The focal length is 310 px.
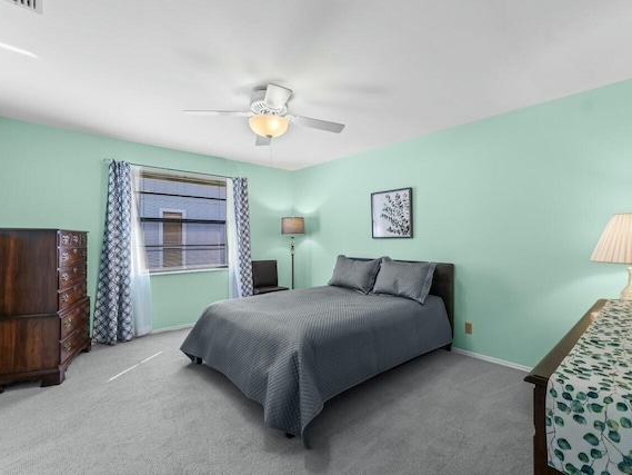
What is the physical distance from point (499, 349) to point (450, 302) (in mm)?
624

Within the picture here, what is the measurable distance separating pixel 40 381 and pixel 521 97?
15.7 feet

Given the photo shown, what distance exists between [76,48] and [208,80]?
0.80m

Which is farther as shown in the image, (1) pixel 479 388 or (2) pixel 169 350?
(2) pixel 169 350

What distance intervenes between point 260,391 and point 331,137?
110 inches

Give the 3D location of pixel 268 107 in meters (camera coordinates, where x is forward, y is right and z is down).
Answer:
(2.55, -0.38, -1.06)

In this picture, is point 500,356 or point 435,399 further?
point 500,356

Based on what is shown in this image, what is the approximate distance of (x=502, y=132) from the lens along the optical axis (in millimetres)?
2941

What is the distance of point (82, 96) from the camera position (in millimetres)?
2757

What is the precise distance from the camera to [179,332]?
13.9 feet

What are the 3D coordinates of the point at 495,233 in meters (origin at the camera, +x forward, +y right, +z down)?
(3.00, 1.79, -0.05)

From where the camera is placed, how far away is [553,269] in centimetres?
262

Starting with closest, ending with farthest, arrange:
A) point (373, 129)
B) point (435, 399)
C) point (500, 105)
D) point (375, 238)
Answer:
1. point (435, 399)
2. point (500, 105)
3. point (373, 129)
4. point (375, 238)

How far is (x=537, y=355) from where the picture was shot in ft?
8.93

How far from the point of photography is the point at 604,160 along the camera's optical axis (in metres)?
2.36

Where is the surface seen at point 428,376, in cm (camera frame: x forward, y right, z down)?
(273, 101, 124)

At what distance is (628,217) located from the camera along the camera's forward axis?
1.92 m

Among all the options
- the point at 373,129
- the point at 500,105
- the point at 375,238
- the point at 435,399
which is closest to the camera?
the point at 435,399

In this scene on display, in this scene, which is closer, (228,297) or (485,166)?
(485,166)

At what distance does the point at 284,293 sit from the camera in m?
3.52

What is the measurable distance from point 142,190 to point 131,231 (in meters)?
0.55

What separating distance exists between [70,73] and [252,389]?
8.76ft

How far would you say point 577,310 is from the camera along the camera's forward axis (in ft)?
8.17
